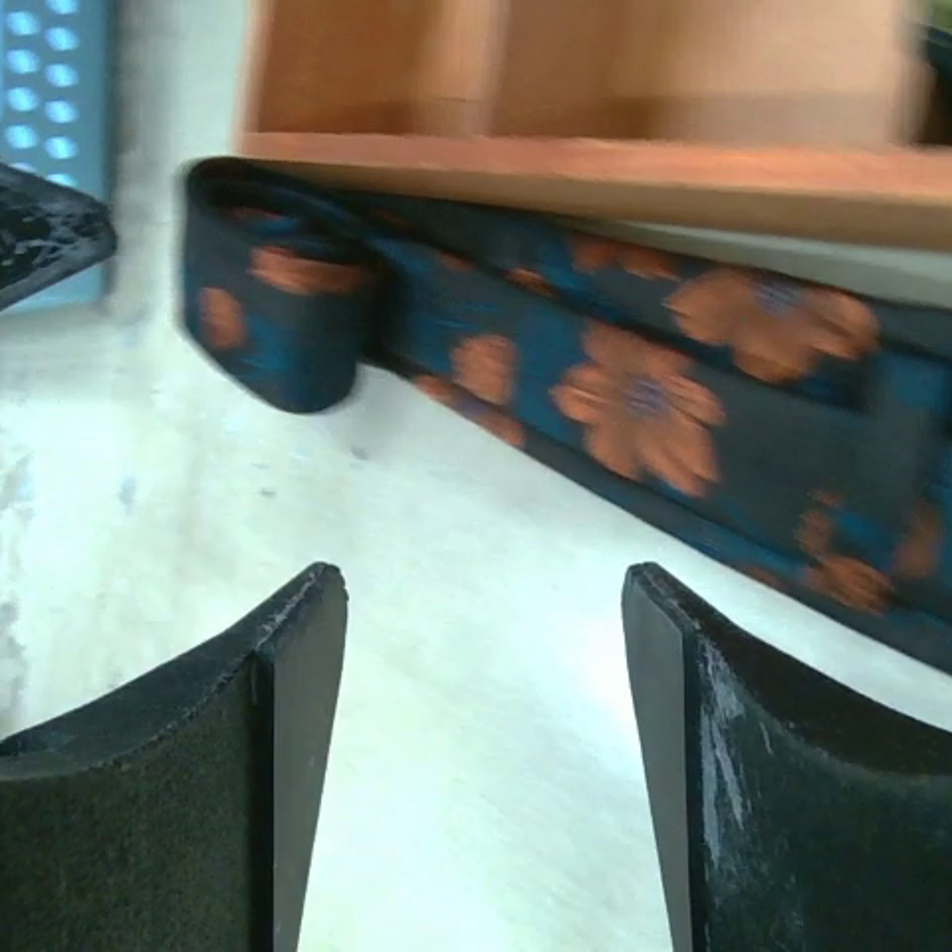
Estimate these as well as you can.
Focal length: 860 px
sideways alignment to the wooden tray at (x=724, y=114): Right: 53 mm
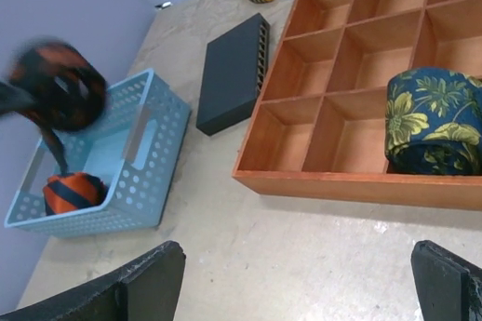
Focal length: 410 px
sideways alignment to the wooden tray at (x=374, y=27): Right: 74 mm
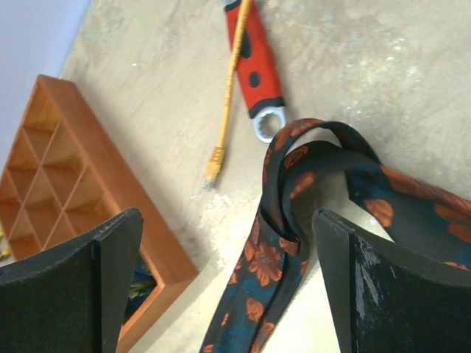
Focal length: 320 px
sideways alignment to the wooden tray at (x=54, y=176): Left: 237 mm
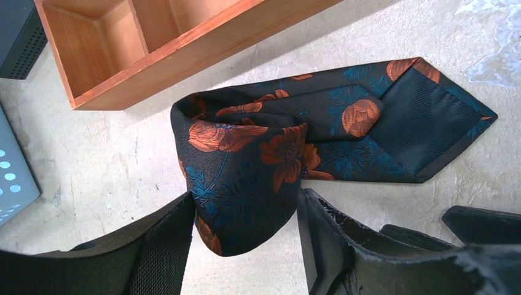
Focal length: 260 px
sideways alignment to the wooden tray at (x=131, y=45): Left: 112 mm
